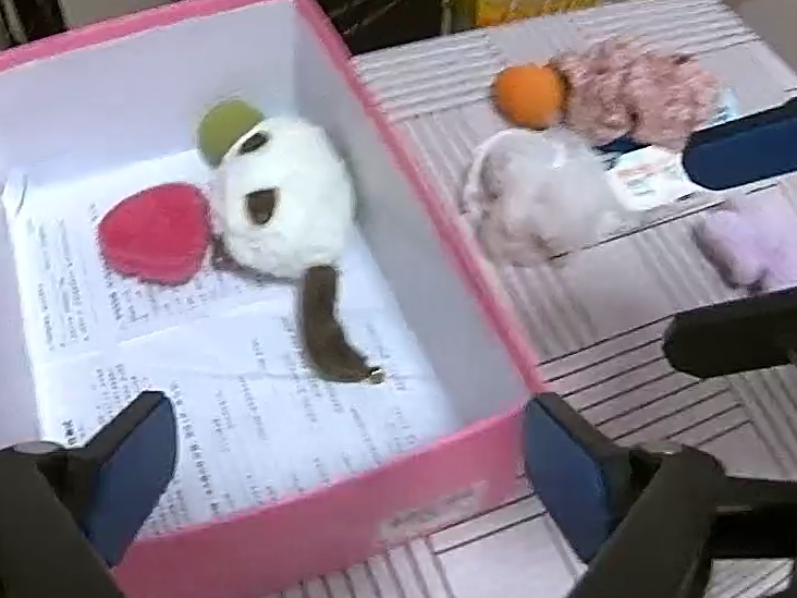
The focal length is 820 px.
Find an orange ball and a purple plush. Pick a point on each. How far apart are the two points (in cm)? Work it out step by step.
Orange ball: pixel (529, 94), depth ≈ 50.1 cm
Purple plush: pixel (759, 246), depth ≈ 41.4 cm
Gap in the image plane ≈ 14.9 cm
Depth gap = 50.1 - 41.4 = 8.7 cm
Straight-line distance = √(gap in the image plane² + depth gap²) = √(14.9² + 8.7²) = 17.3 cm
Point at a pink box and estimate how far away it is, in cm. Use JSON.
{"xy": [94, 108], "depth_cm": 45.7}
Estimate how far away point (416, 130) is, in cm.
52.4
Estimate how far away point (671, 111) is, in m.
0.469
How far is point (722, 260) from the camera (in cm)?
43.3
